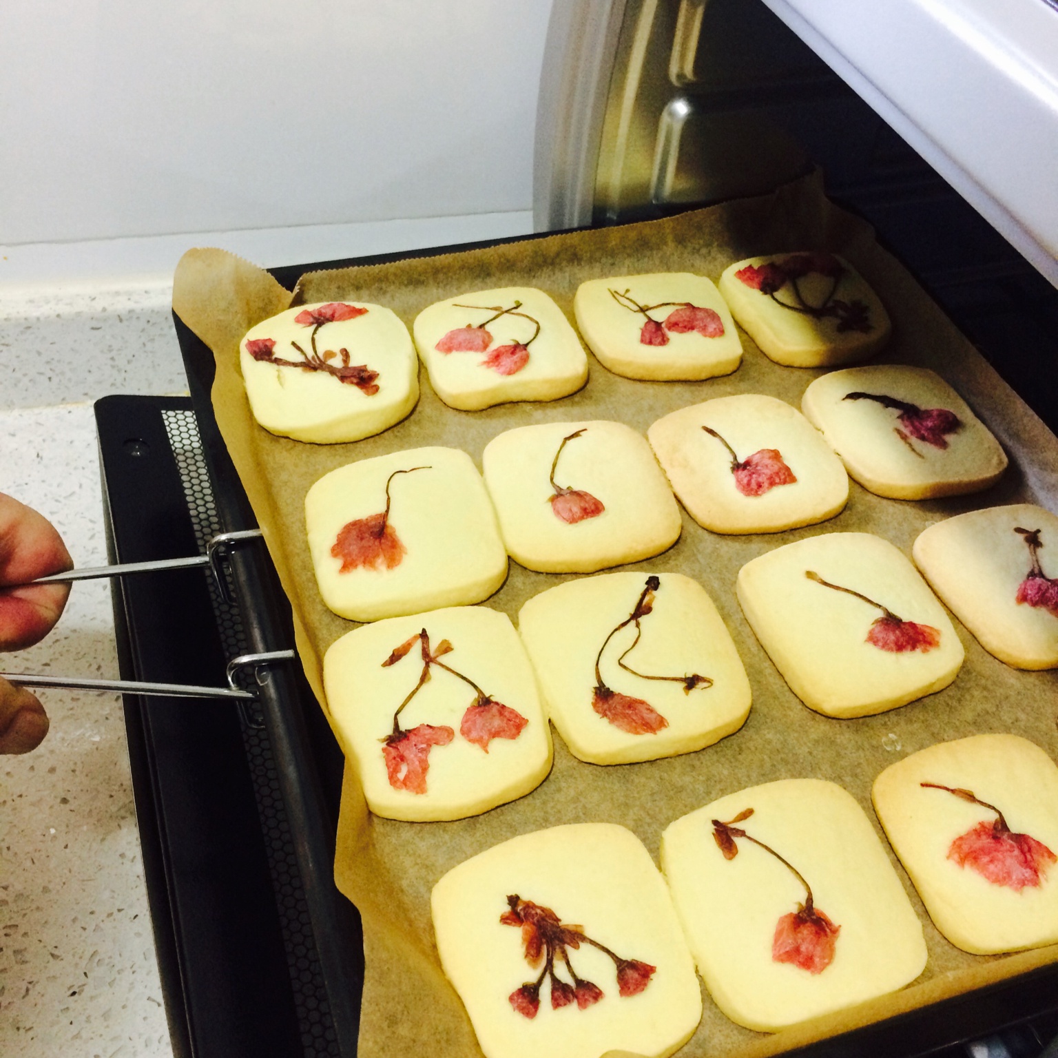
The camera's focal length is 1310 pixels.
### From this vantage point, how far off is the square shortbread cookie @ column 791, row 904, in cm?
26.2

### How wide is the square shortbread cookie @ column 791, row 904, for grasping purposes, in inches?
2.1

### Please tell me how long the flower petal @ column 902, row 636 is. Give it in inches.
0.6

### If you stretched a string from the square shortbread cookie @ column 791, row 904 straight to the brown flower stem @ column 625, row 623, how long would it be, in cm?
7.0

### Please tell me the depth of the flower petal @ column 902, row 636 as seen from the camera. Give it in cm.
29.5

